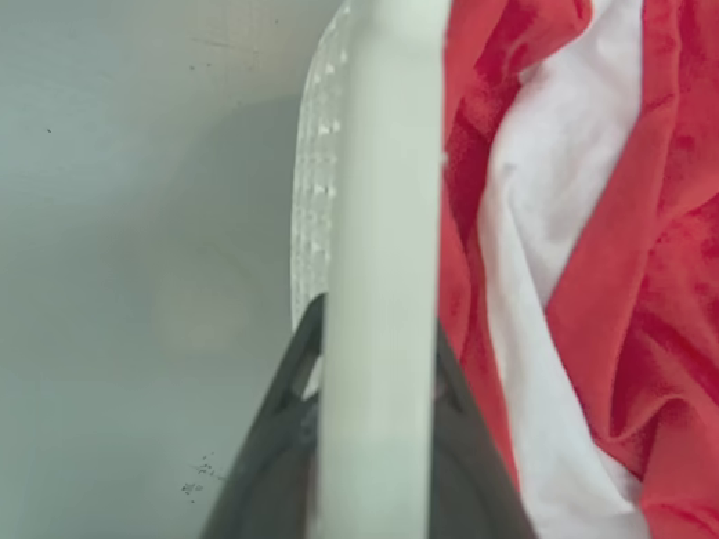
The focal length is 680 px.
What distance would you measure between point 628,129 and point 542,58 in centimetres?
3.0

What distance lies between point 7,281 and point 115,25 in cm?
15.6

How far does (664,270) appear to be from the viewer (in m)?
0.173

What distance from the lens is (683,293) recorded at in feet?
0.565

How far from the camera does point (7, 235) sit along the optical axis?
0.376 m

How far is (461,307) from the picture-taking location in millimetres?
155

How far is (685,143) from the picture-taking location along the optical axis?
172 mm

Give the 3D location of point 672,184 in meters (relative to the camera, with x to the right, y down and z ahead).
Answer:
(0.079, -0.021, 0.170)

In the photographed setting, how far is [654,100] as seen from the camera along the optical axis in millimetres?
165

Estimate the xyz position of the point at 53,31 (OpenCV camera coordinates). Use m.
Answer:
(-0.171, -0.133, 0.371)

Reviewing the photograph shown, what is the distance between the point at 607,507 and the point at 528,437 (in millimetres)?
28

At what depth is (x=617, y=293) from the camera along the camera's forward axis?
0.527 feet

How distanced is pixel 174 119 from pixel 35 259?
111mm

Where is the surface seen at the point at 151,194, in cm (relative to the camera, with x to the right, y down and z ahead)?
(-11.7, -4.2, 38.2)

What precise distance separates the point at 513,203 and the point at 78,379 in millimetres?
321

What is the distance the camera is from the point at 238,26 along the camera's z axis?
1.204ft

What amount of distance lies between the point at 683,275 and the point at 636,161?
34 millimetres

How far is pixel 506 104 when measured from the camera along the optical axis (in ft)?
0.517
